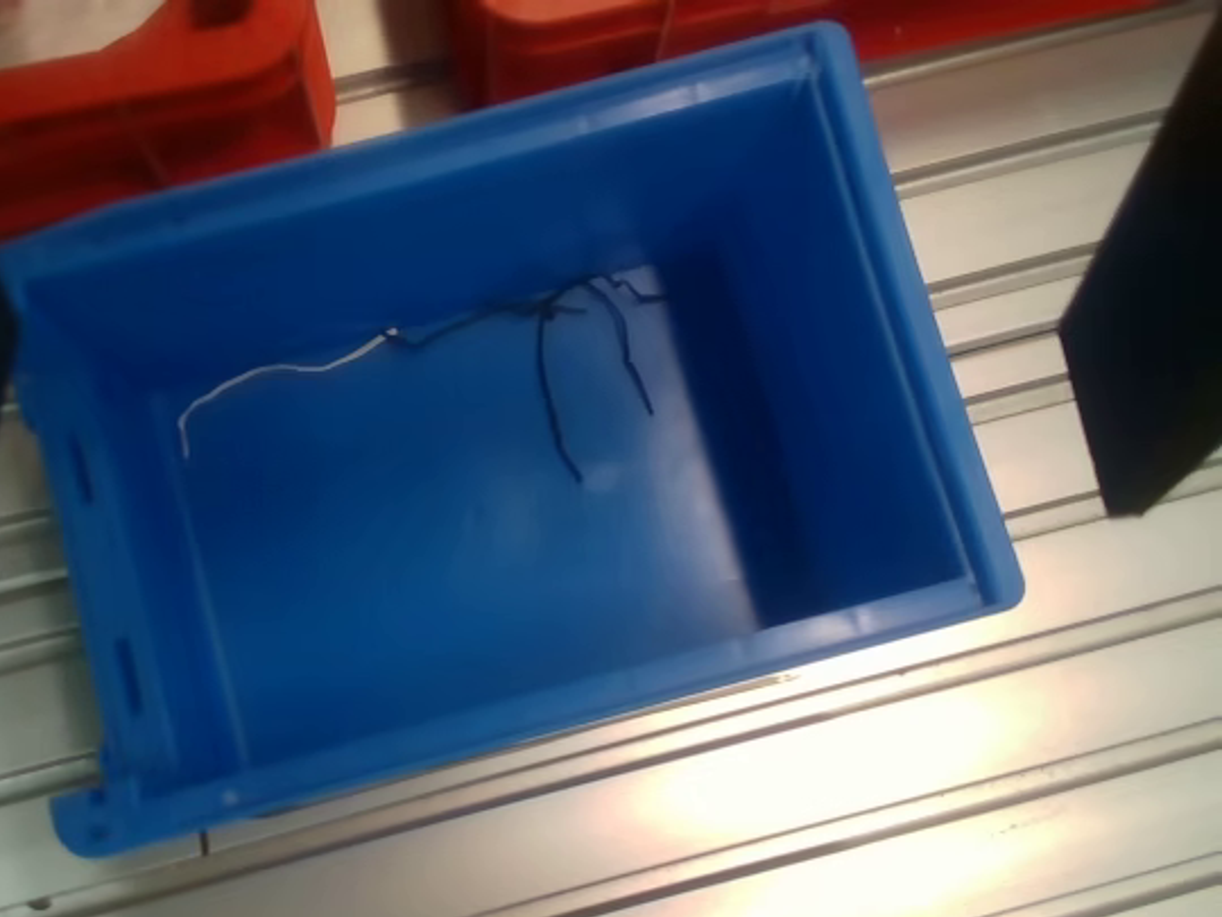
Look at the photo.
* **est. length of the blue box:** 9.2 in
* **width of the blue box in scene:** 5.8 in
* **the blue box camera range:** 17.7 in
